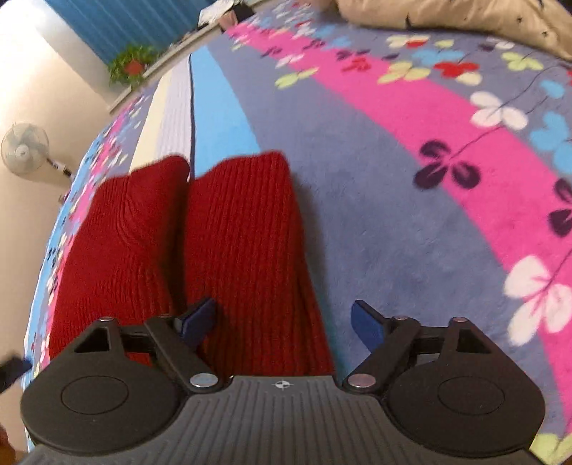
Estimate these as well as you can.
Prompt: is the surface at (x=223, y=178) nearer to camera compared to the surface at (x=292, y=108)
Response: yes

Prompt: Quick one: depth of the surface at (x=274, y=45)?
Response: I'd estimate 0.578 m.

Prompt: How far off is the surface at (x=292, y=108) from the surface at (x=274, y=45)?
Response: Roughly 0.411 m.

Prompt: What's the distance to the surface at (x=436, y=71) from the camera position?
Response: Looks like 0.259 m.

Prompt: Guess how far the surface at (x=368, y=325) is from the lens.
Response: Roughly 0.108 m.

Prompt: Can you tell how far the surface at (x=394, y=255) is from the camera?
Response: 0.178 m, roughly.

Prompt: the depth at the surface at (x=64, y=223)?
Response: Its depth is about 0.708 m.

